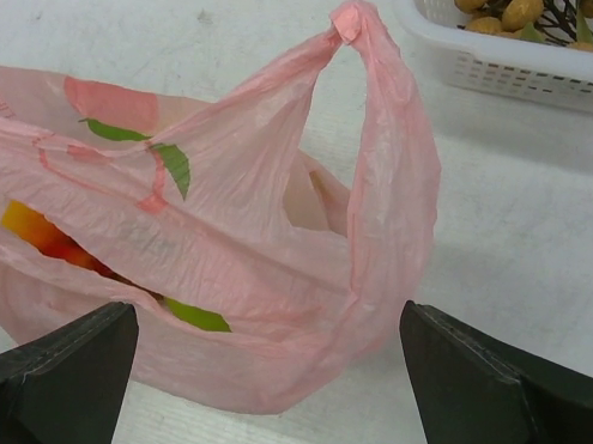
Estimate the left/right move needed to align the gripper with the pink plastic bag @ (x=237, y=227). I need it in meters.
left 0.012
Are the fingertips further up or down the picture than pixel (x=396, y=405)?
up
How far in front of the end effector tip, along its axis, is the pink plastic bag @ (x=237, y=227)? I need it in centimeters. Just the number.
7.1
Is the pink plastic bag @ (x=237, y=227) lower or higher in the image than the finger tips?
higher
